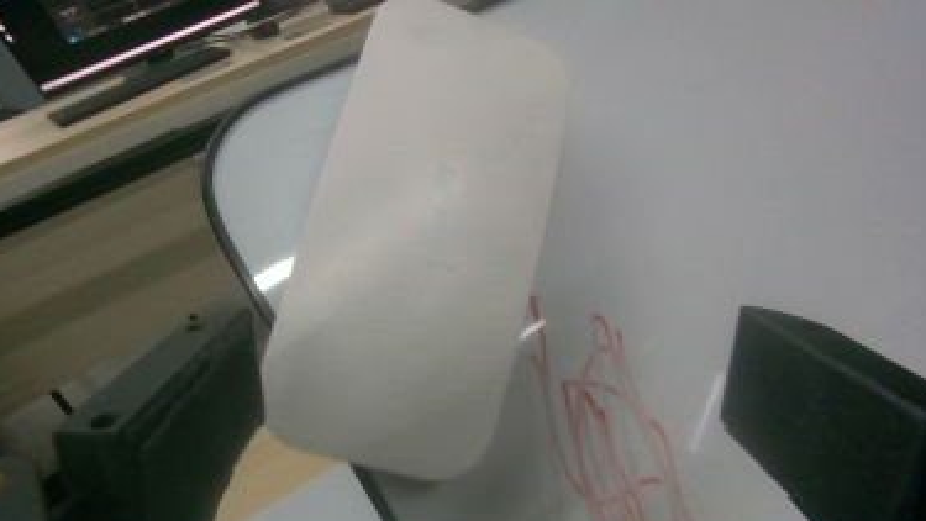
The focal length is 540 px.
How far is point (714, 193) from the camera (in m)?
0.190
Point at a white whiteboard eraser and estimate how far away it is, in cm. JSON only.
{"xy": [391, 351], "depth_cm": 15.6}
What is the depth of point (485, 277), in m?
0.161
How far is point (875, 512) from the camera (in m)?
0.066
